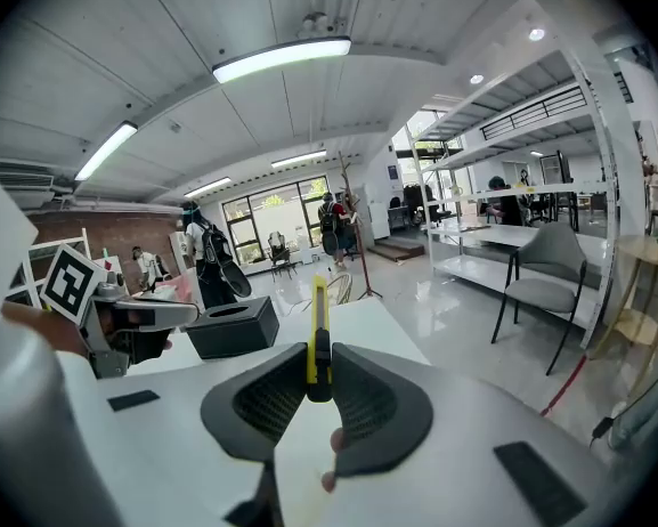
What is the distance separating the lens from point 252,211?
461.7 centimetres

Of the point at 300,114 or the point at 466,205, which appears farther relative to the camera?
the point at 466,205

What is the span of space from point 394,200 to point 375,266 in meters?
2.719

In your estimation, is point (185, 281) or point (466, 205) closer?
point (185, 281)

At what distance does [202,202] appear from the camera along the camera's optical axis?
439.9 centimetres

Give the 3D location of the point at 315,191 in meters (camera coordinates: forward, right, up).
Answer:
(4.725, -0.383, 2.077)

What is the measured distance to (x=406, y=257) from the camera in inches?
128.86

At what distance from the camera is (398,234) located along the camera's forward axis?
4917mm

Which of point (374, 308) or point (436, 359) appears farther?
point (436, 359)

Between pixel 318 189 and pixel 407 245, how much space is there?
2.874m

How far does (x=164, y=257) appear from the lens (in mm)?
3473

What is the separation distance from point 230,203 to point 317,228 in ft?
8.841

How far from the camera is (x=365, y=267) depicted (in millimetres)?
1841

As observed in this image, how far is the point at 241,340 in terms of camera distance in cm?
33.8

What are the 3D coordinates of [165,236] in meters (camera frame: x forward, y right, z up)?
(3.567, -4.392, 0.731)

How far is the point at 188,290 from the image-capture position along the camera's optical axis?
2274 millimetres

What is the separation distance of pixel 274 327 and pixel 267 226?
15.753ft
